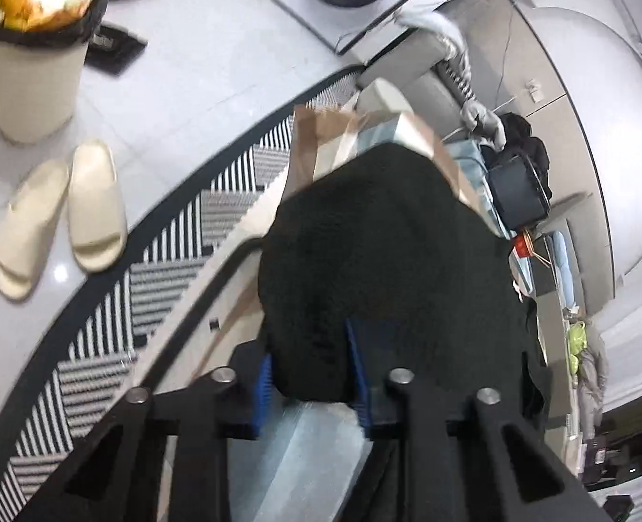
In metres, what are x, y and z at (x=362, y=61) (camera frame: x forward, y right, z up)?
(1.586, 0.282, 1.288)

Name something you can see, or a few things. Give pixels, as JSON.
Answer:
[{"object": "black knitted sweater", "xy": [383, 249]}]

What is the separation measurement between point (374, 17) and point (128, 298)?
1985mm

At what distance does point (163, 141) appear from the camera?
2.279 feet

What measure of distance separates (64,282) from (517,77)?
2.761 m

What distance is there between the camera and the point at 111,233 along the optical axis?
0.501 metres

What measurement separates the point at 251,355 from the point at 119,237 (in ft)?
1.956

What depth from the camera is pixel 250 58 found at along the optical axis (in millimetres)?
1092

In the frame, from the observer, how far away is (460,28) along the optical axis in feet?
4.329

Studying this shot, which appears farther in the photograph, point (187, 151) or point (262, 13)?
point (262, 13)

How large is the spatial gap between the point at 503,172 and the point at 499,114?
125.5 cm

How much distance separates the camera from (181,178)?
2.302ft

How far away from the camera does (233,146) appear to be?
33.00 inches

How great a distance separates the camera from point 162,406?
0.205 feet

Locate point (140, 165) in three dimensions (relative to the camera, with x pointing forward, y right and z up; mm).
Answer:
(628, -465, 243)

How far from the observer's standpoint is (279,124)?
1027mm

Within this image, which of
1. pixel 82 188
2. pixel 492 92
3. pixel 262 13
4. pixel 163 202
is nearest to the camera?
pixel 82 188
